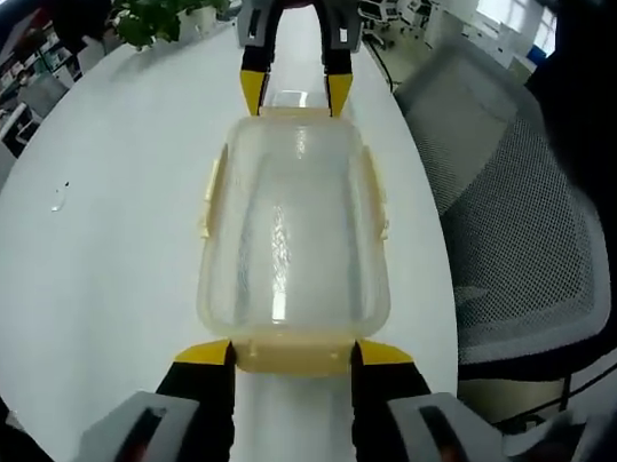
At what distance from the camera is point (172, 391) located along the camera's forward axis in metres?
0.060

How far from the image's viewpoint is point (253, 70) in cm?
16.6

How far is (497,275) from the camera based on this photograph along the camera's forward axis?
200 millimetres

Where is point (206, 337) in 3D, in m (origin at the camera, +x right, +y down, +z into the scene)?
(-0.093, 0.099, 0.194)

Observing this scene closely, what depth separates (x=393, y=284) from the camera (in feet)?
0.717

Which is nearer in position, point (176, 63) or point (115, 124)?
point (115, 124)

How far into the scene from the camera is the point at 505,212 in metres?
0.206

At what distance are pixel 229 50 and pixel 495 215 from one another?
65.8 cm

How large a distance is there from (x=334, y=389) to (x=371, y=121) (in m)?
0.341

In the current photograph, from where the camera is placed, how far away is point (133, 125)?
340 mm

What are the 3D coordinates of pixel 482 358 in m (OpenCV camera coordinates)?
(0.180, 0.132, 0.176)

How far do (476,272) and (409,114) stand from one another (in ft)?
0.971

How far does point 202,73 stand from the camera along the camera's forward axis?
16.23 inches

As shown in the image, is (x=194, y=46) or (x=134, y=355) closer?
(x=134, y=355)

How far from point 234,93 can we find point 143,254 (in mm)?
305

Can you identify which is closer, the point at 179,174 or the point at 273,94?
the point at 179,174

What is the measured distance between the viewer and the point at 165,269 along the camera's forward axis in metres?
0.222

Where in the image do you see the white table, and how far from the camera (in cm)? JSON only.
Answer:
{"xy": [117, 239], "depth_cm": 23.6}
